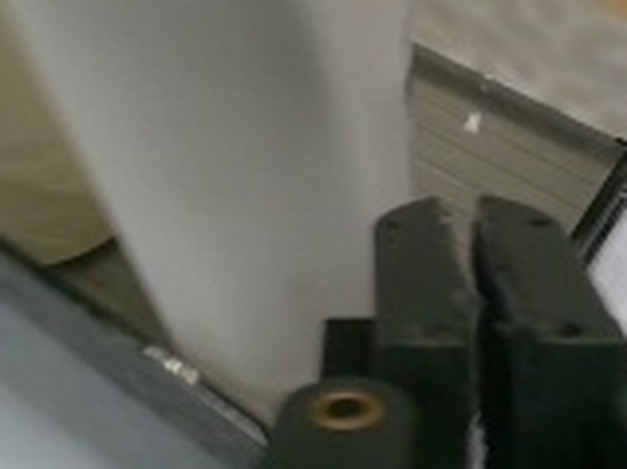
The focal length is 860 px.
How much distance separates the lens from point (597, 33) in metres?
0.24

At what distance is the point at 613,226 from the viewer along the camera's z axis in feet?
0.83

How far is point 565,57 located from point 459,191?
5.2 centimetres

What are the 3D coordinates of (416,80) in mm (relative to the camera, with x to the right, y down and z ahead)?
(35, -52, 287)

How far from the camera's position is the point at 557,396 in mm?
75

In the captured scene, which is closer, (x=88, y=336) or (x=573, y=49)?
(x=88, y=336)

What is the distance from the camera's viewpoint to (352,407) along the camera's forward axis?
0.240 feet

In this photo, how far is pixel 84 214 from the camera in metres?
0.25

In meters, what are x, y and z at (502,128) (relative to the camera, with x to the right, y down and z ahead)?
(0.062, -0.034, 0.273)

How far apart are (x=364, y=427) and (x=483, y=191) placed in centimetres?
20.2

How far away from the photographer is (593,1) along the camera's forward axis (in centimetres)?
23.3

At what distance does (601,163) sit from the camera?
262 mm

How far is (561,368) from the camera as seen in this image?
7.5 cm

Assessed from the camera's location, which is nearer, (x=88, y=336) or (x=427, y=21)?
(x=88, y=336)

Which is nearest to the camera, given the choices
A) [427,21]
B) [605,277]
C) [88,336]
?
[88,336]

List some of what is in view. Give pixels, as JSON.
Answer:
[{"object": "white bottle", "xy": [203, 45]}]

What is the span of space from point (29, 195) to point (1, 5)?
0.06m
